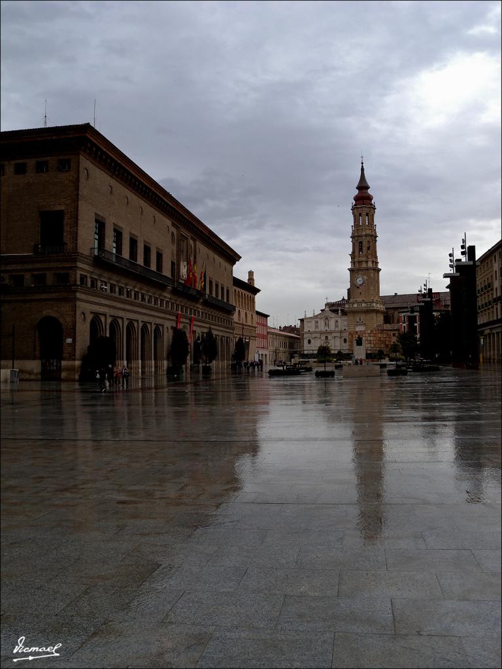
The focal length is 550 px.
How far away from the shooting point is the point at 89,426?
15.2 m

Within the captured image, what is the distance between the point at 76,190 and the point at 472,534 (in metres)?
40.6

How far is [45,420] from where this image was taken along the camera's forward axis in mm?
16656

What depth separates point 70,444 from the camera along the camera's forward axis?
38.7 ft

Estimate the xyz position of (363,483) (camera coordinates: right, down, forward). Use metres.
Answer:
(1.45, 1.92, 7.15)

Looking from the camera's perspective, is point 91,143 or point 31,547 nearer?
point 31,547

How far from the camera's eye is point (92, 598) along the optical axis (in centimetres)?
422

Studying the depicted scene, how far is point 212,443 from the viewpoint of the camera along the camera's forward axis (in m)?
11.6

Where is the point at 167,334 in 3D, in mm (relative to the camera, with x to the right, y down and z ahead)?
(-9176, -36, 60625)

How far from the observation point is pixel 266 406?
2128 centimetres

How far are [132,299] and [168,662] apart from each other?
48.9 metres

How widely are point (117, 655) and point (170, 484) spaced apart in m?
4.47

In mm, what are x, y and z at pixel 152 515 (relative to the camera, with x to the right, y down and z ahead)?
(-1122, 2062, 6332)

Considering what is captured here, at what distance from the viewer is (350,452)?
977cm

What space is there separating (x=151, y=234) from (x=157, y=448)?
48.2 meters

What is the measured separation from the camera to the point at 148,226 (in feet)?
183

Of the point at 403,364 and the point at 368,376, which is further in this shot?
the point at 403,364

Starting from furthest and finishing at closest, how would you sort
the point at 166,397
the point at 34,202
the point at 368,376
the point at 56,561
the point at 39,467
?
the point at 368,376
the point at 34,202
the point at 166,397
the point at 39,467
the point at 56,561

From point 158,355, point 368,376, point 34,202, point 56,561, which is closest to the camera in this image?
point 56,561

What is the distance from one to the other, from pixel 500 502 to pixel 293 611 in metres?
2.90

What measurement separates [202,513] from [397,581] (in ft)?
9.19

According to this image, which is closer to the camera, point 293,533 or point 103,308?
point 293,533

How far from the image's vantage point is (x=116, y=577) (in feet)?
15.0
